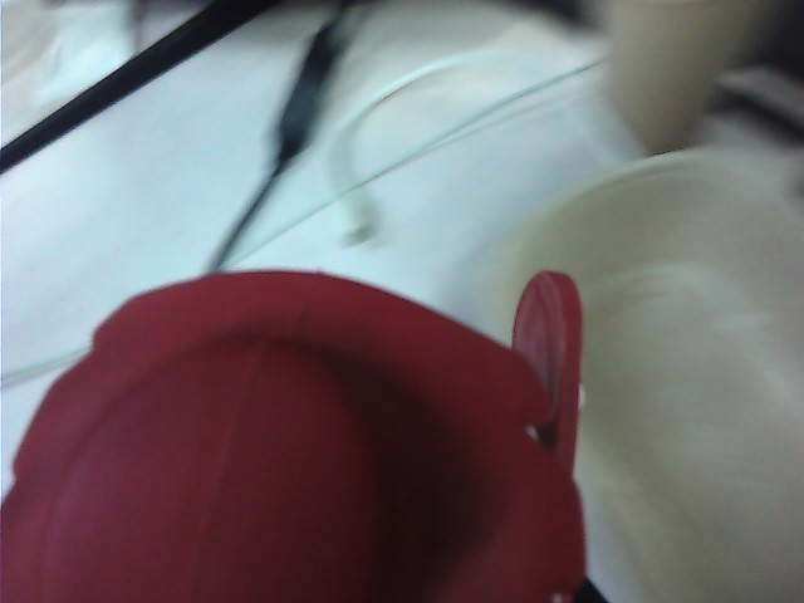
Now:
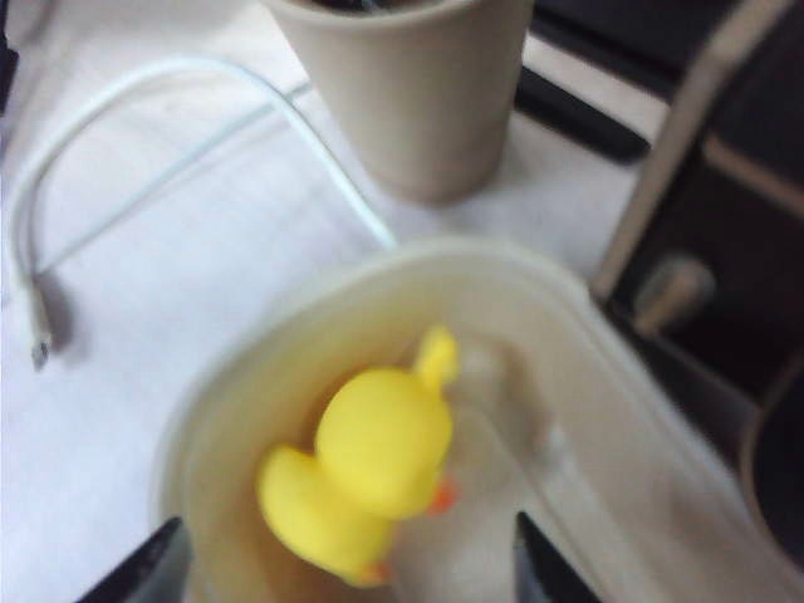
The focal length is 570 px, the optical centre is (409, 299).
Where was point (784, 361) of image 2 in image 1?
on the gripper
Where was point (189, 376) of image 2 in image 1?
[465, 260]
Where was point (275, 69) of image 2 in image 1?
[534, 67]
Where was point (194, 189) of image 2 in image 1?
[469, 141]
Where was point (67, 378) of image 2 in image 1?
[372, 255]
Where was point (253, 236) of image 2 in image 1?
[515, 173]
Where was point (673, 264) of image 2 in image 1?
out of view
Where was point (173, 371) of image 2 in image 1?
[453, 256]
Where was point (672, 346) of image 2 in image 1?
out of view
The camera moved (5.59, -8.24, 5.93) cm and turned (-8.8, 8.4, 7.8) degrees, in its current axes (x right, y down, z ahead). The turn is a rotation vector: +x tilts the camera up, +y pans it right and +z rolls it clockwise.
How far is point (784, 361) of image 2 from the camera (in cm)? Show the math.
In image 1: it moves with the camera, so can't triangulate
Estimated depth: about 9.2 cm
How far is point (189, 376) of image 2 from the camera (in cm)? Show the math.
In image 1: (465, 260)
Lens distortion: small
With the camera's turn undone = (465, 260) rotated by (8.8, -8.4, -7.8) degrees = (370, 169)
Parallax in y = 169 - 376 = -207 px
Pixels from centre = 169 - 299 = -130 px
Depth = (focal length * move down - pixels from centre * move ahead) / parallax = (570 * (-8.24) - (-130) * 5.93) / (-207) = (-4696.8 - (-770.9)) / (-207) = -3925.9 / (-207) = 19.0 cm
